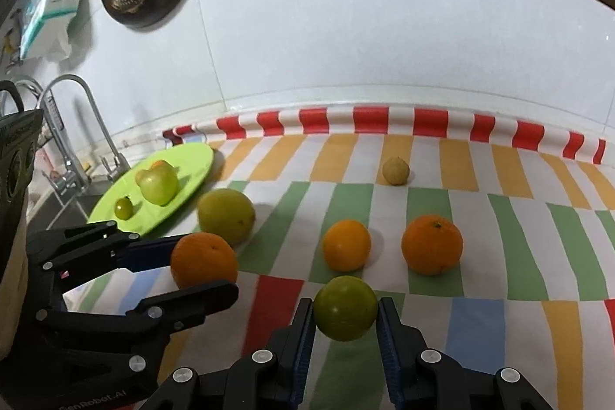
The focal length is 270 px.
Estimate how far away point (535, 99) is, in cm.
26.1
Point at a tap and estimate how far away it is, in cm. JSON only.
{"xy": [121, 165], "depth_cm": 36.3}
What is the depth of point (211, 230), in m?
0.194
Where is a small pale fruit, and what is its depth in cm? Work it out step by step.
Pixel: (396, 171)
Edge pixels: (395, 156), (395, 185)
Apparent size = 185 - 156 = 29 px
True size ≈ 2.7 cm
Depth = focal length × true size / apparent size = 270 × 2.7 / 29 = 25.1 cm
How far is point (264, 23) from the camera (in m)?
0.262
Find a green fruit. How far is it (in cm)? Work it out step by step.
Pixel: (345, 307)
Edge pixels: (322, 332), (368, 285)
Apparent size = √((368 - 322)² + (332 - 285)²) = 66 px
True size ≈ 2.9 cm
Depth = focal length × true size / apparent size = 270 × 2.9 / 66 = 11.9 cm
